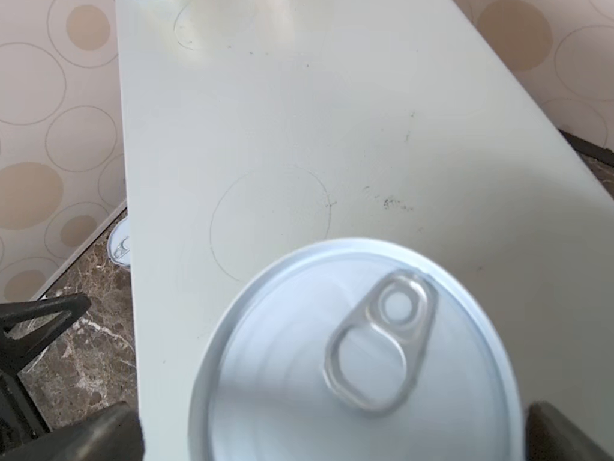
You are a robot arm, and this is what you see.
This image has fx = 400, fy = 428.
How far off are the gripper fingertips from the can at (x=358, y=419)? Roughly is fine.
Around 0.01m.
